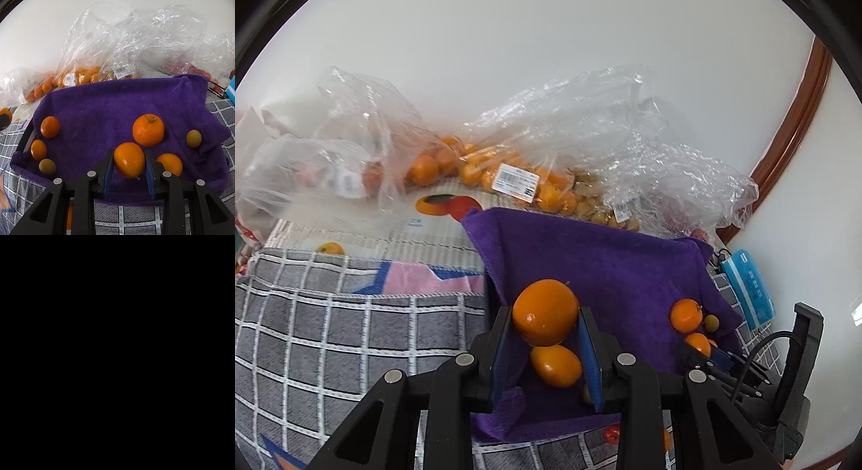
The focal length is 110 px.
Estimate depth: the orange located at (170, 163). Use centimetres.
~10 centimeters

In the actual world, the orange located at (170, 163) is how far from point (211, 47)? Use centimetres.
~37 centimeters

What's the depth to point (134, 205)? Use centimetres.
~9 centimeters

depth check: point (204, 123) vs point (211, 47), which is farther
point (211, 47)

